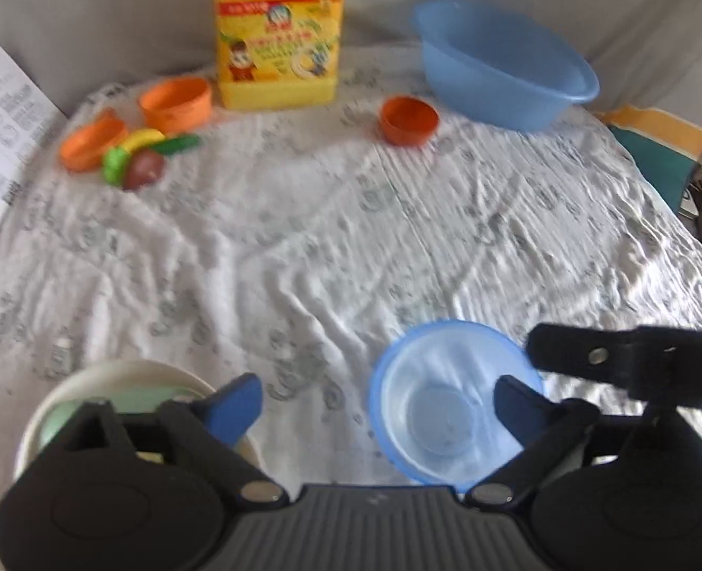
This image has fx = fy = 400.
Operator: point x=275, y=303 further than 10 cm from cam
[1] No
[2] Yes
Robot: [2] Yes
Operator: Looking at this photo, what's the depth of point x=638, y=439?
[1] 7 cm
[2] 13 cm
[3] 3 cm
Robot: [1] 7 cm
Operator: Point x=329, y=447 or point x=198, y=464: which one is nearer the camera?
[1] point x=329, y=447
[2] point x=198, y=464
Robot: [2] point x=198, y=464
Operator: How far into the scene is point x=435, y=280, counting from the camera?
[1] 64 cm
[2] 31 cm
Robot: [2] 31 cm
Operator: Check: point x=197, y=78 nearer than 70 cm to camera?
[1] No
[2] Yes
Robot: [2] Yes
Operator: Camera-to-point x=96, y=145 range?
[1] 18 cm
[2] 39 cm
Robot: [2] 39 cm
